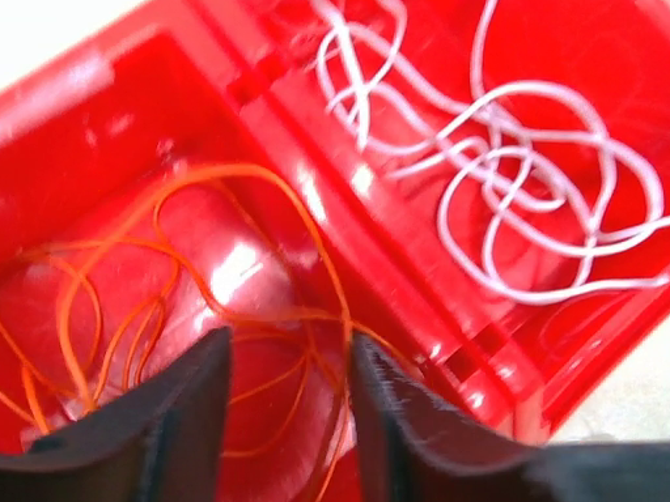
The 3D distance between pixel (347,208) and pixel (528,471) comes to 0.102 metres.
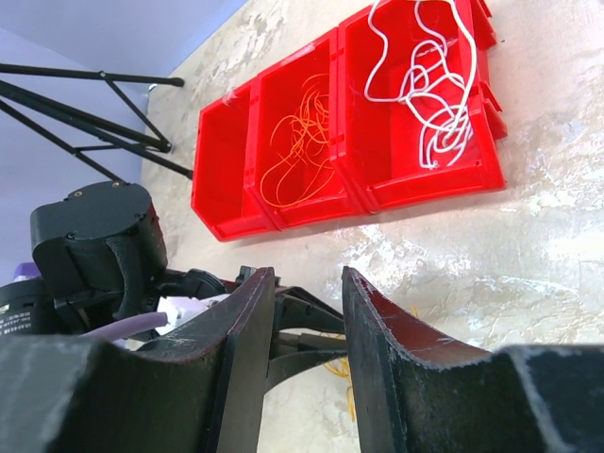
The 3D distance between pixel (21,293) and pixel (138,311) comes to 0.082 metres.
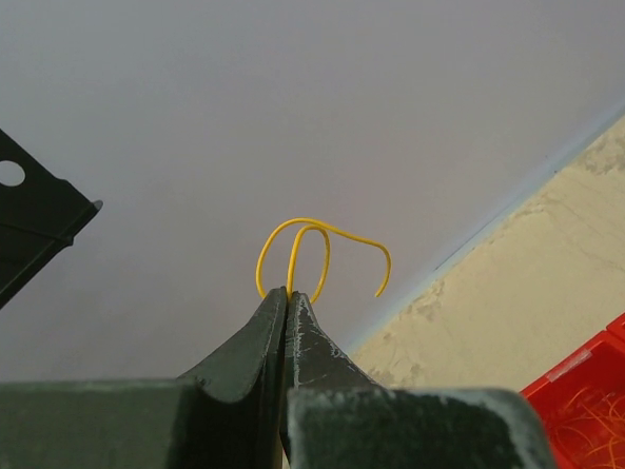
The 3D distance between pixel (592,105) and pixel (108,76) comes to 0.756 metres.
